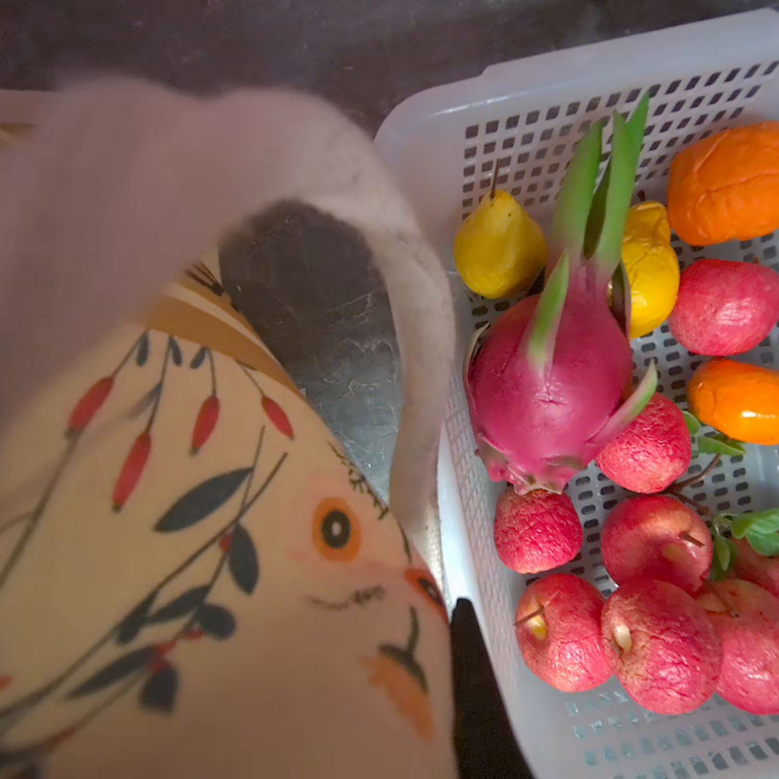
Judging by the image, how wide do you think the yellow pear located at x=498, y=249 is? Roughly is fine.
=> 2in
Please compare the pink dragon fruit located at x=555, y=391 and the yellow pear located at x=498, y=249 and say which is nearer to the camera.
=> the pink dragon fruit
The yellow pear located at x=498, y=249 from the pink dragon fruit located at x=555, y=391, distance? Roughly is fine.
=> 3in
